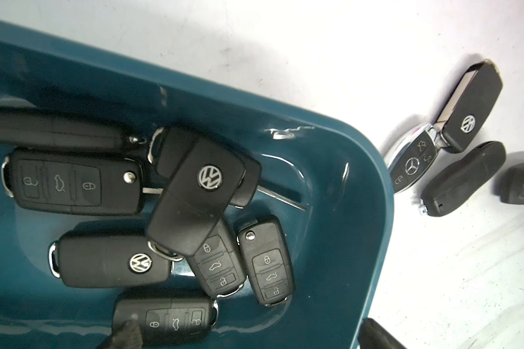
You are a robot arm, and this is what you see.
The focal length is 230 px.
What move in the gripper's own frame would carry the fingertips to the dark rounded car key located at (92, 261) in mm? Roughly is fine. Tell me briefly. 87 mm to the left, 2 mm up and 37 mm forward to get there.
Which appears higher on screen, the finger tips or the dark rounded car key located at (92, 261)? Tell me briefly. The dark rounded car key located at (92, 261) is higher in the image.
